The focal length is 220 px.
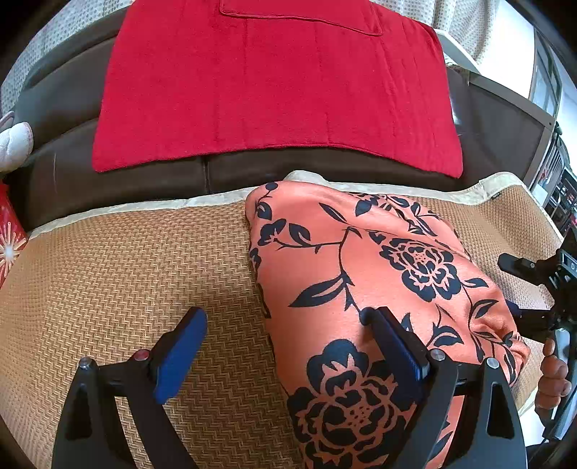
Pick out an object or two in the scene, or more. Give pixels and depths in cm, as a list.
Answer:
- woven tan mat (126,271): 22.5 cm
- red towel (271,83): 31.5 cm

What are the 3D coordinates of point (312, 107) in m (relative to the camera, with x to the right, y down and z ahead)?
(0.049, -0.255, 0.351)

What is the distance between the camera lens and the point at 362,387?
0.357 ft

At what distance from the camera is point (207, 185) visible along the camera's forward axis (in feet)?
1.197

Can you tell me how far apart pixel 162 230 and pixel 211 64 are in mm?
305

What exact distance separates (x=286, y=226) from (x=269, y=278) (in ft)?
0.167

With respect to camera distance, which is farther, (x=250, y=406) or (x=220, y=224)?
(x=220, y=224)

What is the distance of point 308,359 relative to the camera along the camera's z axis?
125 mm

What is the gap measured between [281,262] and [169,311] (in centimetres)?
13.4

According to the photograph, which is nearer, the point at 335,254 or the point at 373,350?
the point at 373,350

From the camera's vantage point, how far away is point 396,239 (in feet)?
0.638

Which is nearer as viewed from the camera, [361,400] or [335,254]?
[361,400]

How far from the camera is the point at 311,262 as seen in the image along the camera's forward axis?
0.545 feet

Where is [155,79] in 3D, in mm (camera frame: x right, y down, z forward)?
(-234, -298, 259)

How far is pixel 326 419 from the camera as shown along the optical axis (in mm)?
98

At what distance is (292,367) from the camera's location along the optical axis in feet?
0.419

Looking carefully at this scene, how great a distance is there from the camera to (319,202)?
0.744ft

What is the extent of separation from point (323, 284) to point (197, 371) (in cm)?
13.9
